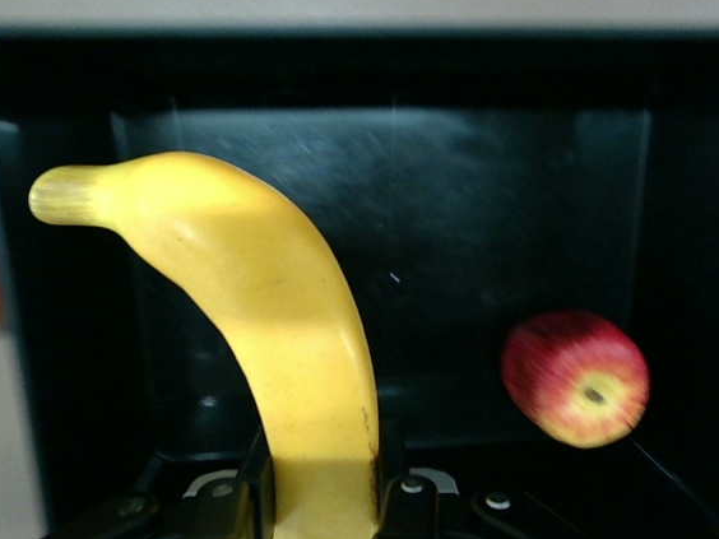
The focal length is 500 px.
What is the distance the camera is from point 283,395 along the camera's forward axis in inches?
5.09

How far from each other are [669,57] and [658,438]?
0.708ft

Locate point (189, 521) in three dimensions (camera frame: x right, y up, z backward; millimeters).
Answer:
(-36, -54, -106)

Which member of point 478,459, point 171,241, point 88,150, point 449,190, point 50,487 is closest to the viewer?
point 171,241

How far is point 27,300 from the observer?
0.635 ft

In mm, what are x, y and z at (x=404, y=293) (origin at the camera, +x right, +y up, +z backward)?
(27, -15, -299)

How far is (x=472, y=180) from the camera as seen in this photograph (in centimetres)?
28.6

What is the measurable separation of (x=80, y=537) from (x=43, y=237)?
0.144 m

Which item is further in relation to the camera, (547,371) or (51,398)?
(547,371)

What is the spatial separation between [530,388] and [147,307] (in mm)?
220

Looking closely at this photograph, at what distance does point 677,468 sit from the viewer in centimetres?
28.1

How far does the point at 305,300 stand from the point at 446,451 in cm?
23.2

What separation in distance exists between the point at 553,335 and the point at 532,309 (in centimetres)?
4.6

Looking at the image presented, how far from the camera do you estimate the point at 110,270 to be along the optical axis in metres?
0.260

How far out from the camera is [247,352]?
128 mm

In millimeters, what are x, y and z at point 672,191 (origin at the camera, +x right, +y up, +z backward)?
(174, 43, -271)

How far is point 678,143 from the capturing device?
0.871 feet

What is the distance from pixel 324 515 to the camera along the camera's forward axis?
13.4cm

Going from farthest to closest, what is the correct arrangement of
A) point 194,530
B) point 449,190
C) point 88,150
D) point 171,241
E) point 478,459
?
point 478,459, point 449,190, point 88,150, point 171,241, point 194,530

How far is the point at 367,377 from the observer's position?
0.430ft

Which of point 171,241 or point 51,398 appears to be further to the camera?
point 51,398

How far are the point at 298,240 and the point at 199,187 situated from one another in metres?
0.028

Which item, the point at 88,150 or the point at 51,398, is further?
the point at 88,150
